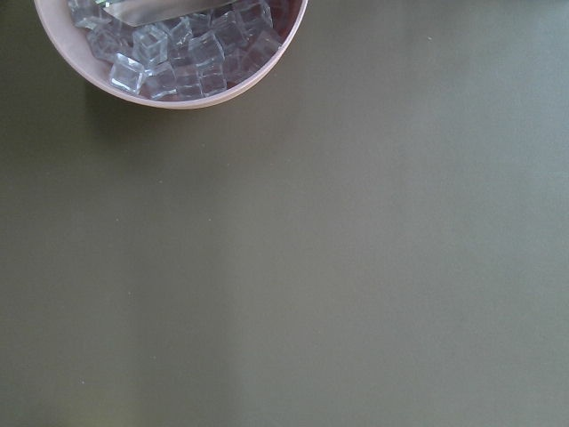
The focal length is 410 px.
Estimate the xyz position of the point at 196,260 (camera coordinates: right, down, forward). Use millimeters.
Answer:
(-85, 45, 389)

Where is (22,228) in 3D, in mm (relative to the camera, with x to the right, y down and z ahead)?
(-248, 15, 387)

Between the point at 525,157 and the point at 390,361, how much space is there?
23.3 centimetres

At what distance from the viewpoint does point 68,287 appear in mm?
388

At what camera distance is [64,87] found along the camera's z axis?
38.7 centimetres

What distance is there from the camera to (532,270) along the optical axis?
1.289 ft

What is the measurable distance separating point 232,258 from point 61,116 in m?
0.209

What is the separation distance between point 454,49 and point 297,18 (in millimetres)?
184

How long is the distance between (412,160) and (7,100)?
38.6cm

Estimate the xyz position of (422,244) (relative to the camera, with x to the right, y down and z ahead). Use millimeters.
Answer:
(131, 30, 391)

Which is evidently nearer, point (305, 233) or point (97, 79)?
point (97, 79)

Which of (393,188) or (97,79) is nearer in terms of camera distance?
(97,79)

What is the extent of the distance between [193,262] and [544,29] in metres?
0.402

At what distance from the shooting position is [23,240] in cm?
38.7

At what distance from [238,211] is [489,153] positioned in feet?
0.803

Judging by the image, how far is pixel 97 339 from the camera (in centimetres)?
38.9

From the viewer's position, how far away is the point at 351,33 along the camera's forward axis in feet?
1.276

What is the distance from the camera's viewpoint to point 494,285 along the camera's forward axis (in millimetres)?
393

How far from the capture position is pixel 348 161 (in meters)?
0.390

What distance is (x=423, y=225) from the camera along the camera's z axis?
1.284ft

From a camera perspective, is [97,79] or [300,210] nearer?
[97,79]
